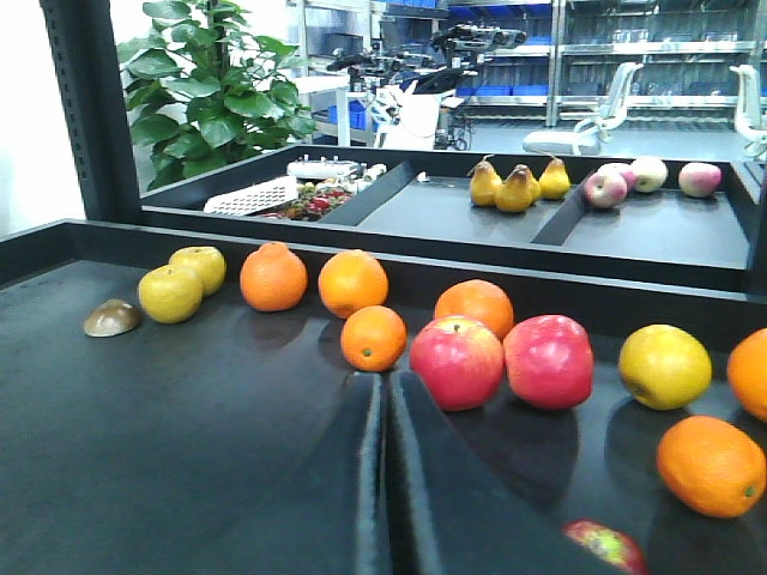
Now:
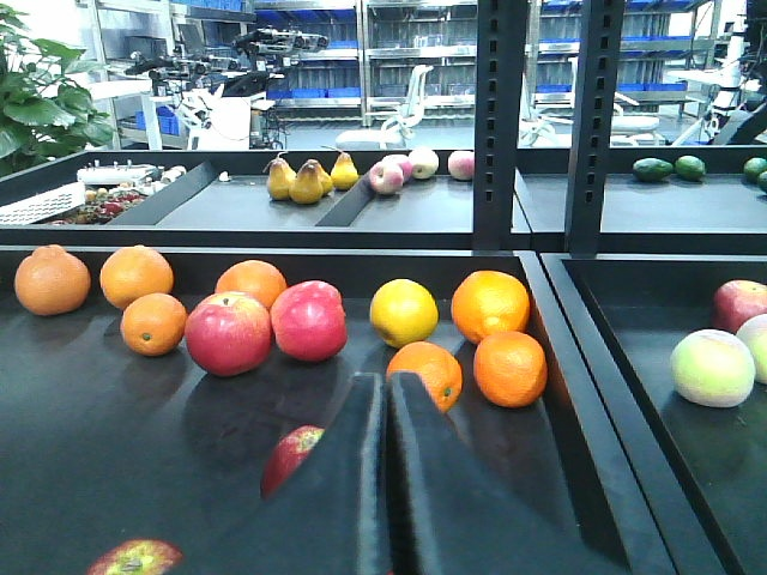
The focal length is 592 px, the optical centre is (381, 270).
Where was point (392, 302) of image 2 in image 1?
[653, 353]
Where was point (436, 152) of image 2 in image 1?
[665, 163]
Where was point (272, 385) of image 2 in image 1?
[502, 431]
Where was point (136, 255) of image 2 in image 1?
[355, 261]
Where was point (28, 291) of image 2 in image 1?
[252, 286]
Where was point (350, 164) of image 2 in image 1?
[562, 171]
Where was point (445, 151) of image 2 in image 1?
[676, 162]
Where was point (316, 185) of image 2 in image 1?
[526, 193]
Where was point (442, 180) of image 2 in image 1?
[670, 195]
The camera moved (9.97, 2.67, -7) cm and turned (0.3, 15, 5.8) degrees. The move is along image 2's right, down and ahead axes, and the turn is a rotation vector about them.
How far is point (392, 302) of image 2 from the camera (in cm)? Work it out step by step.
Same point in image 1: (653, 353)
Lens distortion: small
Without the rotation = (653, 353) rotated by (-0.3, -15, -5.8) degrees = (489, 331)
Disparity in x = 489 - 392 = 97 px
Pixels from centre = 489 - 381 = 108 px
Depth = (focal length · move right - pixels from centre · move ahead) / disparity = (592 · 9.97 - 108 · (-7)) / 97 = (5902.24 - (-756)) / 97 = 6658.24 / 97 = 68.6 cm
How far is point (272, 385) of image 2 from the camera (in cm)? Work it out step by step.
Same point in image 1: (502, 431)
Lens distortion: small
Without the rotation = (502, 431) rotated by (-0.3, -15, -5.8) degrees = (361, 426)
Disparity in x = 361 - 272 = 89 px
Pixels from centre = 361 - 381 = -20 px
Depth = (focal length · move right - pixels from centre · move ahead) / disparity = (592 · 9.97 - (-20) · (-7)) / 89 = (5902.24 - 140) / 89 = 5762.24 / 89 = 64.7 cm
